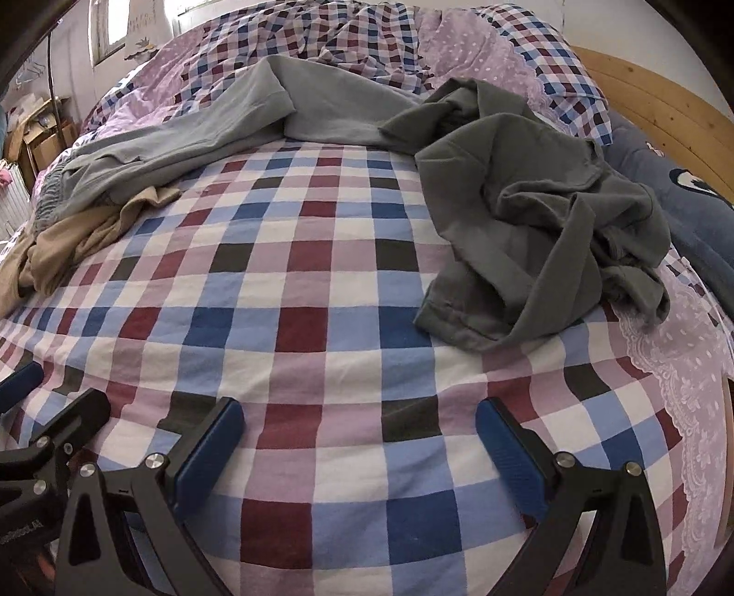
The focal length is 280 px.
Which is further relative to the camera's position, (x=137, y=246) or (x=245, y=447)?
(x=137, y=246)

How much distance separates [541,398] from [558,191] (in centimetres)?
15.4

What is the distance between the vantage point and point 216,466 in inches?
2.97

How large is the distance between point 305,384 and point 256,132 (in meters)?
0.318

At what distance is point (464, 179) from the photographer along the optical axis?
0.583ft

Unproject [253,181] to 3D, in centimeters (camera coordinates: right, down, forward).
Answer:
(-10.6, -11.2, 23.7)

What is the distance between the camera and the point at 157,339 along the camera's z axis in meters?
0.127

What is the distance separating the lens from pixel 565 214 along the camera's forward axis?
14.1 cm

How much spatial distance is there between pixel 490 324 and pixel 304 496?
0.115 m

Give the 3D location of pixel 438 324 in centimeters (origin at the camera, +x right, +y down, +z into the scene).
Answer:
(3.6, 1.3, 13.8)

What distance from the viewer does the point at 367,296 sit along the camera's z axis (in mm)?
153

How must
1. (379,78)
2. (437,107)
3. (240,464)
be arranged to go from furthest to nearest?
(379,78), (437,107), (240,464)

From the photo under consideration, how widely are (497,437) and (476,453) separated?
0.044 feet

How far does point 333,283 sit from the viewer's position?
15.8 cm

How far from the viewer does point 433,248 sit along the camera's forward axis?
181 millimetres

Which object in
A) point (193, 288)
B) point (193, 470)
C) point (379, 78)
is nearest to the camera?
point (193, 470)

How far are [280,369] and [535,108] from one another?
561 millimetres

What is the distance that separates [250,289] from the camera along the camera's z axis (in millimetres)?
153

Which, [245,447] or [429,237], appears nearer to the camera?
[245,447]

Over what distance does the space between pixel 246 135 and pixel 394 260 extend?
0.844ft

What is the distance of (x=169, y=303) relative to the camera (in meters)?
0.144

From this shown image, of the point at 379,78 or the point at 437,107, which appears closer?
the point at 437,107

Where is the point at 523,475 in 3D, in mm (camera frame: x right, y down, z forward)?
(49, 54, 66)
